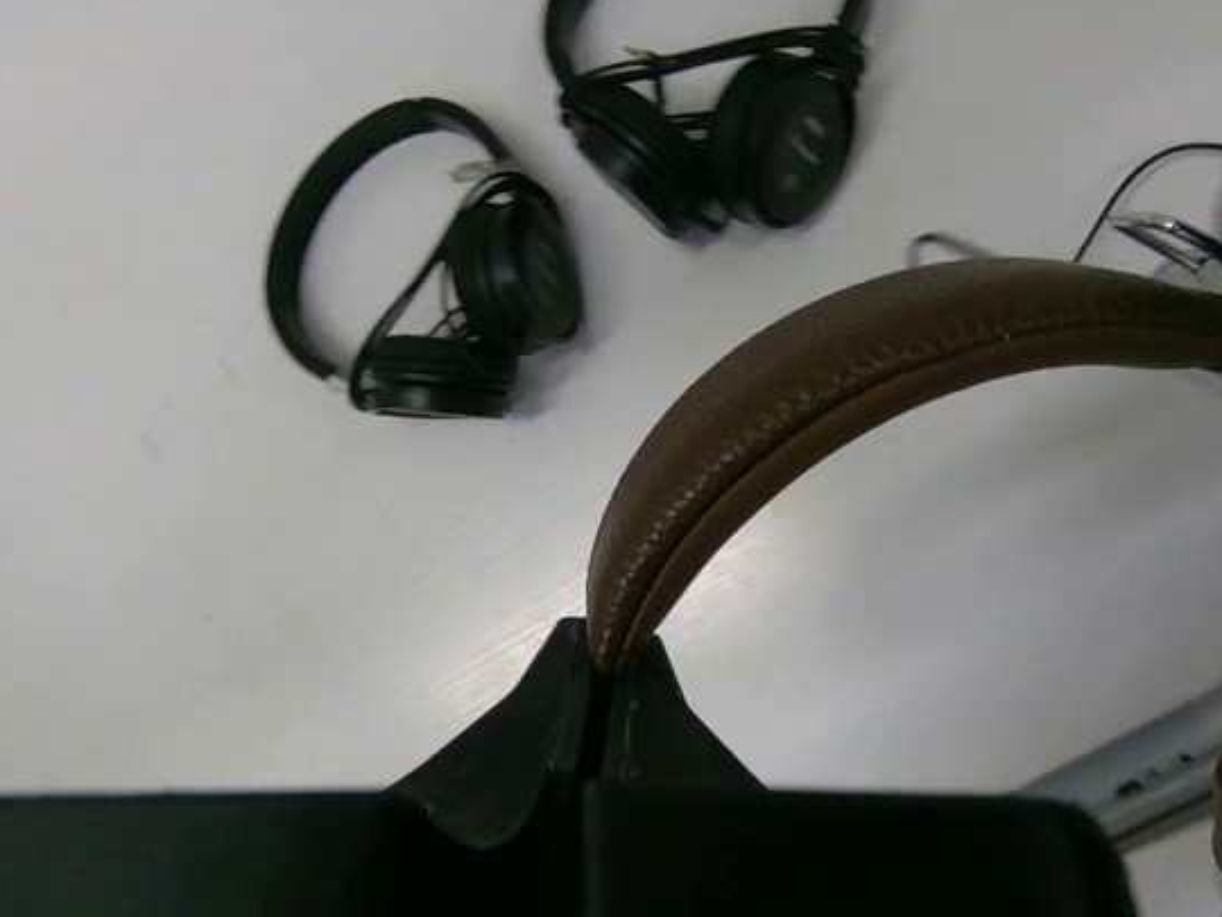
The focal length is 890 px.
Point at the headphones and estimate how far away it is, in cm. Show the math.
Pixel: (761, 161)
Edges: (564, 115), (854, 115)
Apparent size = 854 - 564 = 290 px
Real size ≈ 12.4 cm
Depth = focal length * real size / apparent size = 890 * 12.4 / 290 = 38.1 cm
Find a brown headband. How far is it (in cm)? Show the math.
Pixel: (910, 338)
Edges: (595, 543), (1138, 279)
Apparent size = sqrt((1138 - 595)^2 + (543 - 279)^2) = 604 px
Real size ≈ 7.7 cm
Depth = focal length * real size / apparent size = 890 * 7.7 / 604 = 11.3 cm
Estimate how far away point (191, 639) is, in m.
0.48
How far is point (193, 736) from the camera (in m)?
0.48
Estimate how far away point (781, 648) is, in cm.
41.1
